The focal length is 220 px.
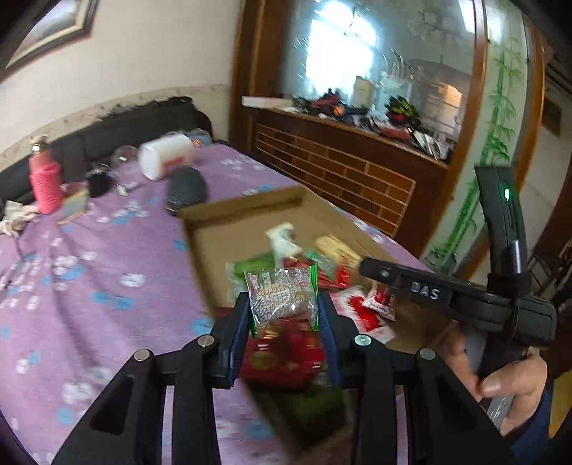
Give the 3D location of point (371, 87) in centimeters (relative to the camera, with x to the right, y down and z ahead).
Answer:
(41.5, -73.2, 79.9)

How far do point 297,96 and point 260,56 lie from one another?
14.94 inches

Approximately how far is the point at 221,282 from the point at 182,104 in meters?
1.524

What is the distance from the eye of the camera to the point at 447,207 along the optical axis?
0.670 meters

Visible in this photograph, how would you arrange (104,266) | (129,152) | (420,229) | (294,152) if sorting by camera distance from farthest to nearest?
1. (294,152)
2. (420,229)
3. (129,152)
4. (104,266)

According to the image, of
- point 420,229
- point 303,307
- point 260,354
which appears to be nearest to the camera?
point 303,307

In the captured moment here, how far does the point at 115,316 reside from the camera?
17.0 cm

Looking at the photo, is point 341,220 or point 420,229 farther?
point 420,229

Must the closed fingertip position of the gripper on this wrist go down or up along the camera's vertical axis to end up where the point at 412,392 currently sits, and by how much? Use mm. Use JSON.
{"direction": "down", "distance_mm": 19}

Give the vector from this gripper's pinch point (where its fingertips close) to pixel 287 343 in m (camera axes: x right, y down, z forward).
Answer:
(0.003, 0.040, 0.017)

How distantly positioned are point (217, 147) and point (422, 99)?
0.830 meters

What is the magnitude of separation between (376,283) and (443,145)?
0.737m

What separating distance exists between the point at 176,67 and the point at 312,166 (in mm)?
1312

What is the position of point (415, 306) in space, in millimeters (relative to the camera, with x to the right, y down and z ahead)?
(156, 78, 220)

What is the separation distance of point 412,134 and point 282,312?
0.902m

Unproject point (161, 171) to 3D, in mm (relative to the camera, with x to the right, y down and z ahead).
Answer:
(-260, -146, 395)

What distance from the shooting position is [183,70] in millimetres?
1143

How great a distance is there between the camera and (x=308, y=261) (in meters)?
0.235

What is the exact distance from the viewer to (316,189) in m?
1.045

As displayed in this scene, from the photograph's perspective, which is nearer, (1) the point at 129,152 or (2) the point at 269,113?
(1) the point at 129,152

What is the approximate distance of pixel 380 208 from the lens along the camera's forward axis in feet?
2.831

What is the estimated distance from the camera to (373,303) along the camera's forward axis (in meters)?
0.203

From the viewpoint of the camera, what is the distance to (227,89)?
1474 mm

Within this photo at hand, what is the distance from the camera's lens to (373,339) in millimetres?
76

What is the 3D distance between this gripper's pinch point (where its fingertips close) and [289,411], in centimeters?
10.3

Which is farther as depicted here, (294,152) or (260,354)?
(294,152)

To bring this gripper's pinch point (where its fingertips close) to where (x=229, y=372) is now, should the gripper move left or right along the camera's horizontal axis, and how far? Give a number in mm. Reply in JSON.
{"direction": "left", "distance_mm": 19}
